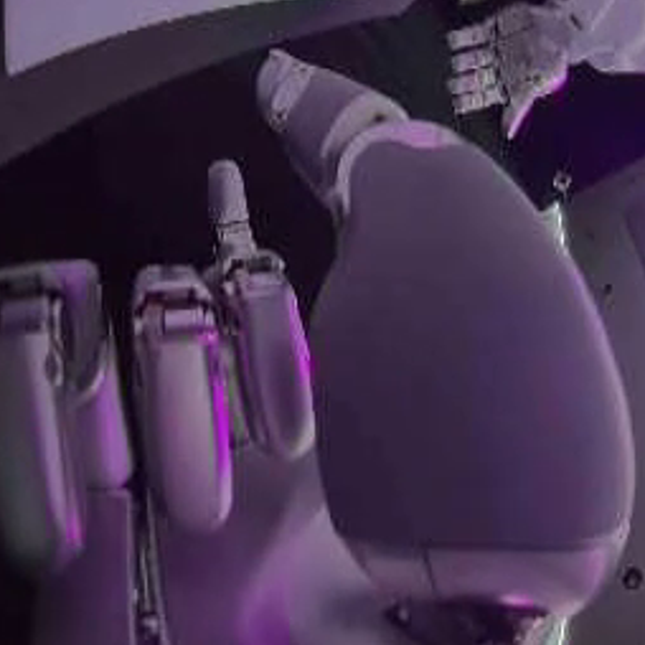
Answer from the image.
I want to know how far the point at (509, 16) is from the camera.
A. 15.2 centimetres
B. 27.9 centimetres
B
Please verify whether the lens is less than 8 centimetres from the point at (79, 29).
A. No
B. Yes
A
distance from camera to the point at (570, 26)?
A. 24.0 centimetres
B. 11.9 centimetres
A
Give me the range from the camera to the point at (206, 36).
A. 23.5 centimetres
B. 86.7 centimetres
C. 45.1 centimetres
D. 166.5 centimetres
A
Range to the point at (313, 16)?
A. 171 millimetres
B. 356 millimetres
B
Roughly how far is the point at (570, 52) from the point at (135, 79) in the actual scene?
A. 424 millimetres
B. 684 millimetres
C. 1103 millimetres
A
